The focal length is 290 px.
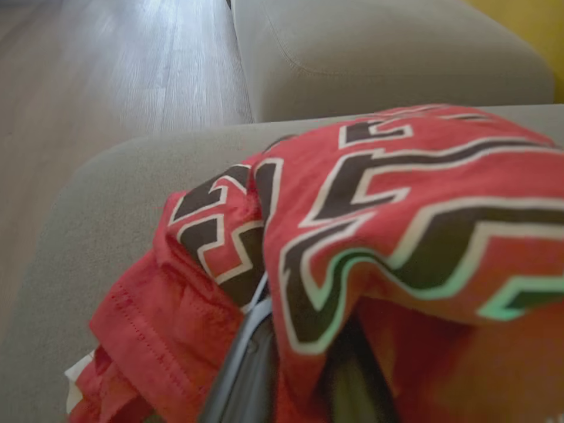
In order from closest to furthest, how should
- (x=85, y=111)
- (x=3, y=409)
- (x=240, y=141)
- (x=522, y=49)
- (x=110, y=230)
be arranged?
(x=3, y=409) → (x=110, y=230) → (x=240, y=141) → (x=522, y=49) → (x=85, y=111)

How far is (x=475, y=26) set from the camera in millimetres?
553

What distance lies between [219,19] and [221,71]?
1.742 feet

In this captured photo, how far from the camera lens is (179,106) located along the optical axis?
93.0cm

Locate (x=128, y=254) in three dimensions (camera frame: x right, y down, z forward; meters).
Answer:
(-0.105, 0.029, 0.206)

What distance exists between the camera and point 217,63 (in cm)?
112.2

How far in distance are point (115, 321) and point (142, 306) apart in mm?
12

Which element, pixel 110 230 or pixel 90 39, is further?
pixel 90 39

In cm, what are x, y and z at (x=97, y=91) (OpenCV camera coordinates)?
(-60.5, -39.6, 97.9)

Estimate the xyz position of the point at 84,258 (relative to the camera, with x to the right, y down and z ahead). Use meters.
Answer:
(-0.138, 0.033, 0.210)

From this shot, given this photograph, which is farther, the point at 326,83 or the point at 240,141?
the point at 326,83

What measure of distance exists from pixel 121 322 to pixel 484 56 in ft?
2.028

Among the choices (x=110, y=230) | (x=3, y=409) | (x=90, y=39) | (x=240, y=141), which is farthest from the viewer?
(x=90, y=39)

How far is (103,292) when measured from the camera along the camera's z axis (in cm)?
18.9

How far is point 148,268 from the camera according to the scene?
13.1cm

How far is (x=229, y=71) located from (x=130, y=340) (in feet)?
3.708

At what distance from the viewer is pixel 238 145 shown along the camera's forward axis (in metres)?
0.295

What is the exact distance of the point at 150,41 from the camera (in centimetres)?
122.4

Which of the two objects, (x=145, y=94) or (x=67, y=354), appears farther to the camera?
(x=145, y=94)

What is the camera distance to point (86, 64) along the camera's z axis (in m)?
1.088

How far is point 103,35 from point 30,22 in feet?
1.354

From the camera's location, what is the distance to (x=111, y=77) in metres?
1.035
